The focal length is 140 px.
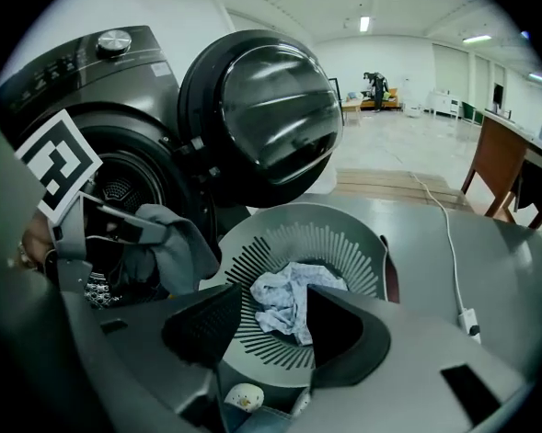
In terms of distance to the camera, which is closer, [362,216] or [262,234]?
[262,234]

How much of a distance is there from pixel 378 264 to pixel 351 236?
0.080m

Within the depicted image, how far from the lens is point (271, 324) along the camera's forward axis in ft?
1.056

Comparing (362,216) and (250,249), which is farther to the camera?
(362,216)

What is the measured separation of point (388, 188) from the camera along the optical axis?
73.5 cm

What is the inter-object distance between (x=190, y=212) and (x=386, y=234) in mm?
664

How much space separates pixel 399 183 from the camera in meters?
0.737

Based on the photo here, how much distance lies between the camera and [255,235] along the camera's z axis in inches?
14.45

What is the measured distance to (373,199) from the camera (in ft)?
1.943

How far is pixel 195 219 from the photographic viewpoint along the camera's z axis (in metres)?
0.314

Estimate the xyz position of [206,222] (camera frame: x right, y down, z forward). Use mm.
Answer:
(-164, 14, 335)

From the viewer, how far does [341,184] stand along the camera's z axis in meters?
0.909

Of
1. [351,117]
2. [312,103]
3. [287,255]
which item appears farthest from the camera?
[351,117]

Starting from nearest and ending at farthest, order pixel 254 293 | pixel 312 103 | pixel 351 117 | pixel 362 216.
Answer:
pixel 312 103 < pixel 254 293 < pixel 362 216 < pixel 351 117

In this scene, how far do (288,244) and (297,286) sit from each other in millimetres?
155

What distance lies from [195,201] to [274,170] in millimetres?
197

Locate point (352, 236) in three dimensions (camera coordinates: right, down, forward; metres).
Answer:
(0.169, 0.042, 0.258)

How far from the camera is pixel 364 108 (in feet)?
11.009

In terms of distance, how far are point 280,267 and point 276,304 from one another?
0.130 meters

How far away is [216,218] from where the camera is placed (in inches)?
14.14

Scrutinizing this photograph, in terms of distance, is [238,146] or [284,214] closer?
[238,146]

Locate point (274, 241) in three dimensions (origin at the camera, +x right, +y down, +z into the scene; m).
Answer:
(0.011, 0.073, 0.402)

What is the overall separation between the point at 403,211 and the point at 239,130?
71.2cm
